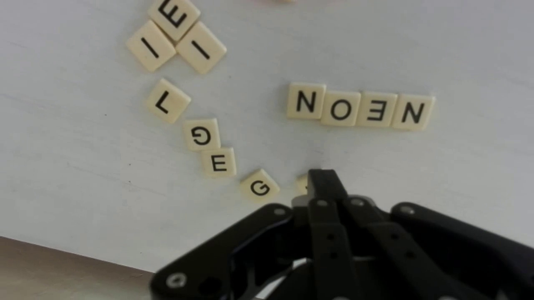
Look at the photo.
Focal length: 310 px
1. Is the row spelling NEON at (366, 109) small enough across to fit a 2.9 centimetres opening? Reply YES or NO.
YES.
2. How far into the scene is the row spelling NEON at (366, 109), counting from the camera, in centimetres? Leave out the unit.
16.2
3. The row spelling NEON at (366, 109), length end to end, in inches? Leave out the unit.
3.0
